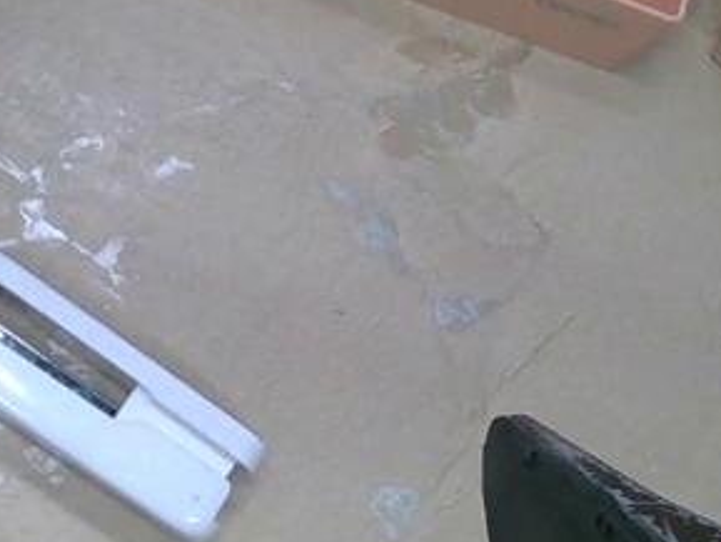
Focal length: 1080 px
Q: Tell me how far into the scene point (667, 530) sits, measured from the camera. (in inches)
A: The depth is 4.1 in.
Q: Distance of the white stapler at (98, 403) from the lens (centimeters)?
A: The white stapler at (98, 403) sits about 30.5 cm away.
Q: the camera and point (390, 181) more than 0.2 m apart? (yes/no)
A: Yes
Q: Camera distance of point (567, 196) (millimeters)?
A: Point (567, 196) sits about 399 mm away.
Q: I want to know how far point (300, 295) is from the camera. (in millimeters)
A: About 359 mm.
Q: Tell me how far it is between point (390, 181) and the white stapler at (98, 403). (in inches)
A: About 5.2 in, straight-line.
